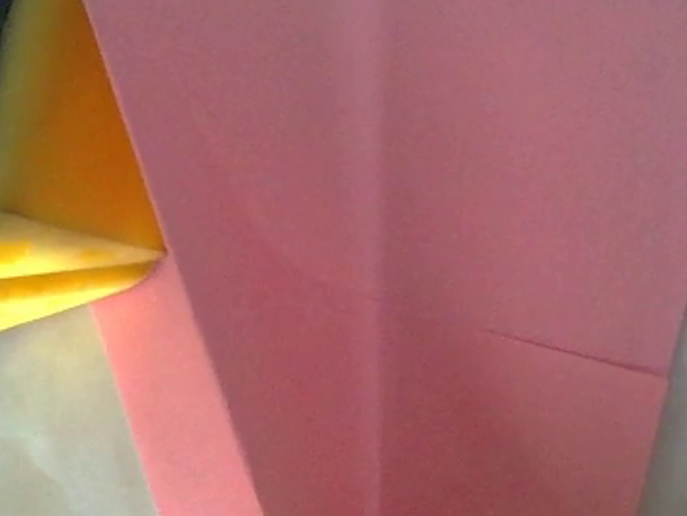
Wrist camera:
### Find the depth of the point at <592, 308>.
(A) 9.4 cm
(B) 18.3 cm
(C) 4.8 cm
A

### Find the depth of the point at <71, 143>.
(A) 33.7 cm
(B) 8.8 cm
(C) 17.2 cm
B

### Find the depth of the point at <143, 384>.
(A) 11.7 cm
(B) 6.4 cm
(C) 21.5 cm
A

### Find the depth of the point at <162, 458>.
(A) 32.8 cm
(B) 11.2 cm
(C) 19.2 cm
(D) 6.6 cm
B

### Find the depth of the point at <287, 236>.
(A) 11.4 cm
(B) 21.5 cm
A

### Find the depth of the point at <569, 363>.
(A) 9.3 cm
(B) 16.5 cm
(C) 5.3 cm
(D) 3.0 cm
A

### Depth estimate for the point at <148, 388>, please.
(A) 11.6 cm
(B) 6.0 cm
A

